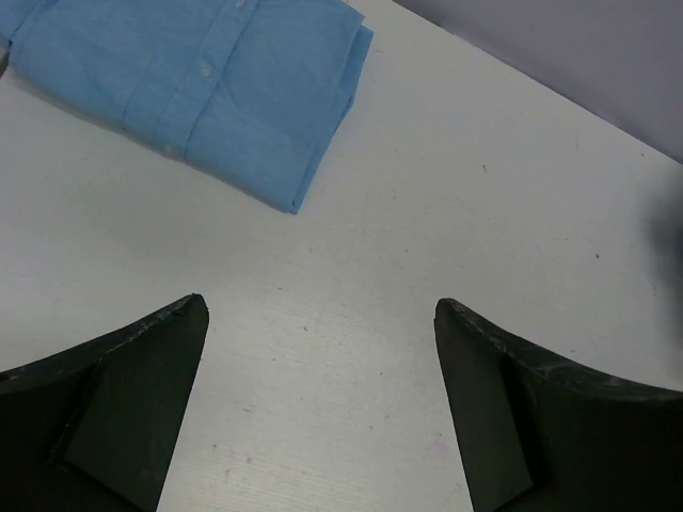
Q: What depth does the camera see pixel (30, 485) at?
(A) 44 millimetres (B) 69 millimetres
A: (B) 69 millimetres
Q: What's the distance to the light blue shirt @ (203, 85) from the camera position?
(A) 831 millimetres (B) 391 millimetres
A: (B) 391 millimetres
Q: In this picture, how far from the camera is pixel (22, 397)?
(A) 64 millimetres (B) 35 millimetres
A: (A) 64 millimetres
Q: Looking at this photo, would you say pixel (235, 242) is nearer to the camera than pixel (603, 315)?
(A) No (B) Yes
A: (B) Yes
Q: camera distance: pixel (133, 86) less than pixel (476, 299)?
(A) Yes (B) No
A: (A) Yes
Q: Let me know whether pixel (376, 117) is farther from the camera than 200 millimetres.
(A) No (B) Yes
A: (B) Yes
